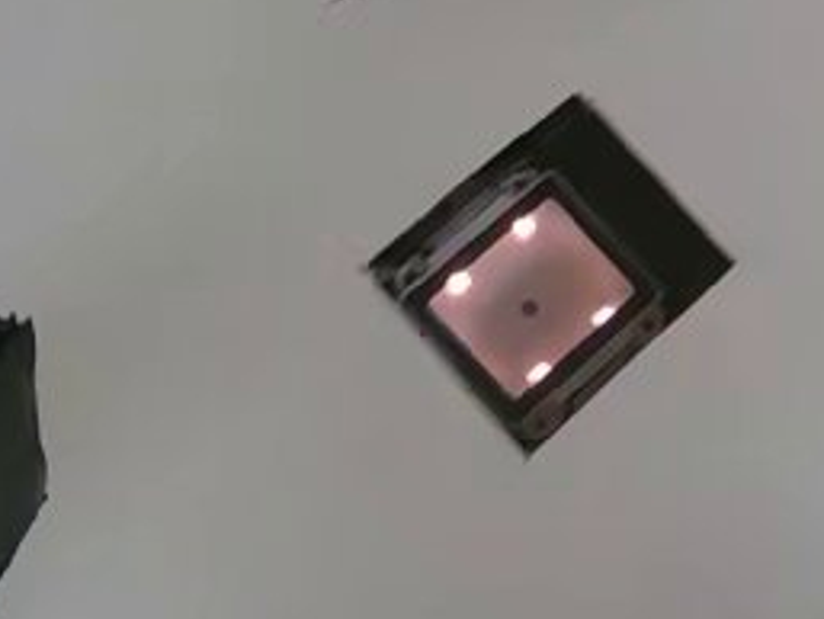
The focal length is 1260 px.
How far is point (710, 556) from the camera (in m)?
0.299
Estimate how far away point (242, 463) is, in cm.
29.2
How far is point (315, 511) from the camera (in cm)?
29.2
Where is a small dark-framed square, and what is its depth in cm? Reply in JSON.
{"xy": [543, 274], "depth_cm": 30.9}
